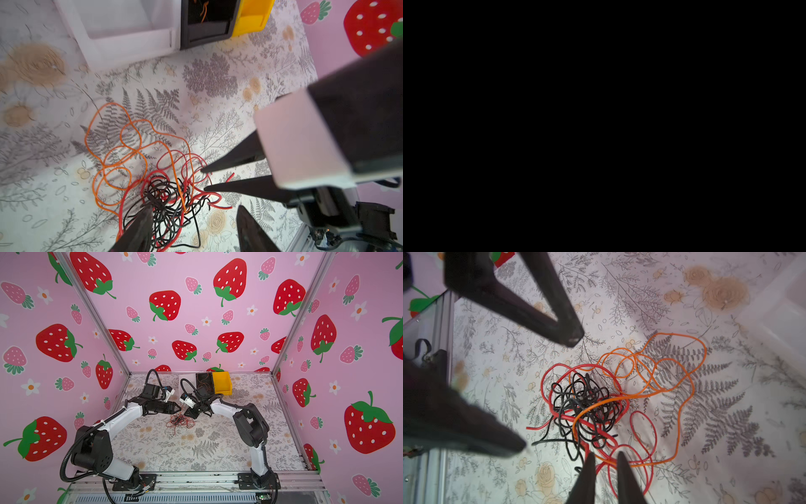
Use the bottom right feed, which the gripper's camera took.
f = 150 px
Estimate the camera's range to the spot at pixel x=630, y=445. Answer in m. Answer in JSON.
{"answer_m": 0.164}
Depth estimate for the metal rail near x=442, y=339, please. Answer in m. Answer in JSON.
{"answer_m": 0.361}
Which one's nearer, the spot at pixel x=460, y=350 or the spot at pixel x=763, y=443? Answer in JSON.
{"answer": "spot at pixel x=763, y=443"}
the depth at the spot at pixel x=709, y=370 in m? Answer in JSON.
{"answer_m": 0.159}
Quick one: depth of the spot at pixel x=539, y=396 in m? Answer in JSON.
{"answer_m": 0.223}
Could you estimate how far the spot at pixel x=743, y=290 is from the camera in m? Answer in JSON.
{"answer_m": 0.169}
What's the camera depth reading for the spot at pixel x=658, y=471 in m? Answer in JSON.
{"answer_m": 0.149}
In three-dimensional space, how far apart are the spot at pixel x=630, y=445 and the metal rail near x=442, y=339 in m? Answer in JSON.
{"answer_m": 0.490}
